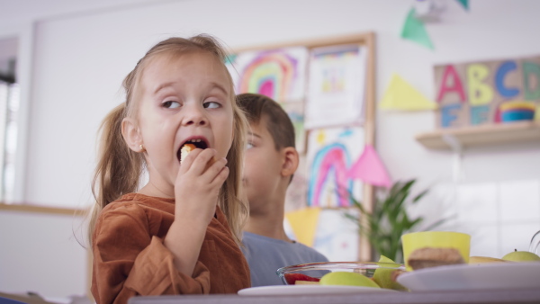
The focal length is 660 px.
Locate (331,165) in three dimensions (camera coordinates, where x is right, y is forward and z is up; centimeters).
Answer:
(31, 332, -7)

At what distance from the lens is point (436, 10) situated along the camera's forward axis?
10.9 ft

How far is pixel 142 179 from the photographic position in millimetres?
1186

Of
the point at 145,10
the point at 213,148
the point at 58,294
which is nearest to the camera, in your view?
the point at 213,148

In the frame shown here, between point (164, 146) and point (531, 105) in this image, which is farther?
point (531, 105)

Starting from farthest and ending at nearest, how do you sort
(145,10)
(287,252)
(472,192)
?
(145,10)
(472,192)
(287,252)

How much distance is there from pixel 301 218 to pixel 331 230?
0.55 feet

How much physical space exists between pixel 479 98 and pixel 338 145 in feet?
2.33

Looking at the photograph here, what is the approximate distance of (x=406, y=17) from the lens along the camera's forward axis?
135 inches

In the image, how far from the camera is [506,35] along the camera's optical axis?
3.23 meters

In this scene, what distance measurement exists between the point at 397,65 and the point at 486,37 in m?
0.45

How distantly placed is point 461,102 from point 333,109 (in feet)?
2.08

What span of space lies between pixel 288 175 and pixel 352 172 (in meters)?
1.56

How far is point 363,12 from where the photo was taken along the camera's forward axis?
3533 mm

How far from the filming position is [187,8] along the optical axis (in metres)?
4.04

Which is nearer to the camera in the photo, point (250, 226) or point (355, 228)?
point (250, 226)

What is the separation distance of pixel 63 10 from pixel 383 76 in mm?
2213

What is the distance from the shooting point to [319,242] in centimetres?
324

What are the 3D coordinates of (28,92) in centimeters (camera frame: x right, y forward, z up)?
(-156, 429, 39)

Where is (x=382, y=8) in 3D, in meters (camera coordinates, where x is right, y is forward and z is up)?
(0.59, 3.49, 0.75)

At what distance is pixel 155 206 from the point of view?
0.94 metres

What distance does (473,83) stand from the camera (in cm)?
321
